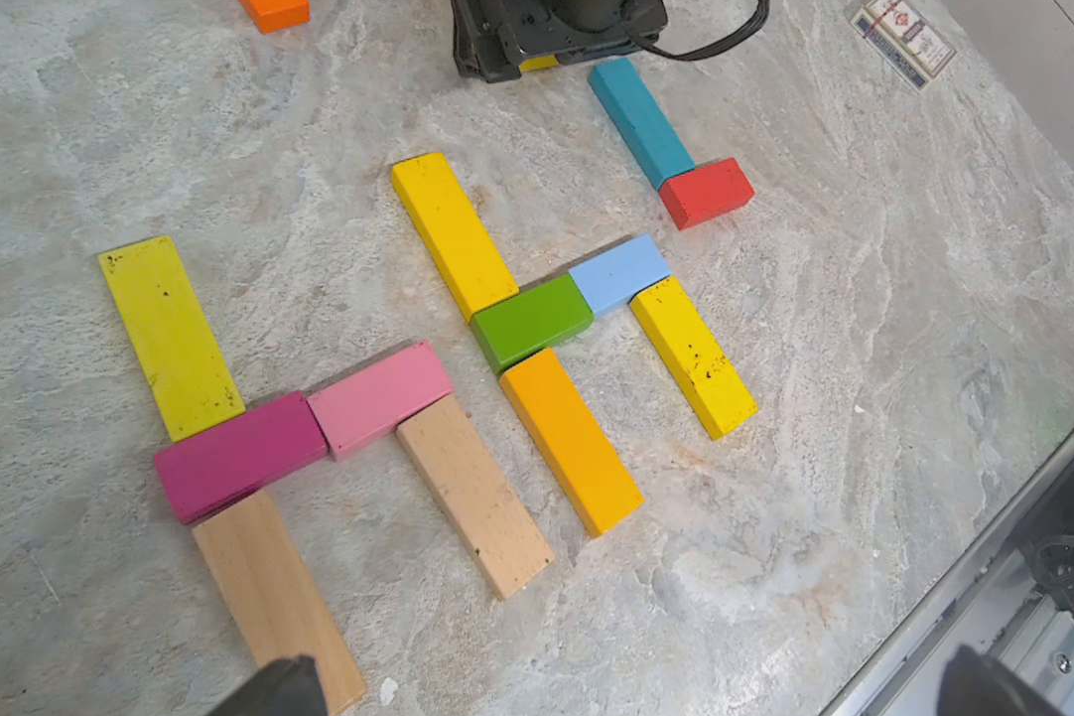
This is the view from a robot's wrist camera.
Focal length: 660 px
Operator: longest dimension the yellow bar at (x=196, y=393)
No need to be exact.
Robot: 9 centimetres.
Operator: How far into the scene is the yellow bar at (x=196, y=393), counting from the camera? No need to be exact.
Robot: 28 centimetres.
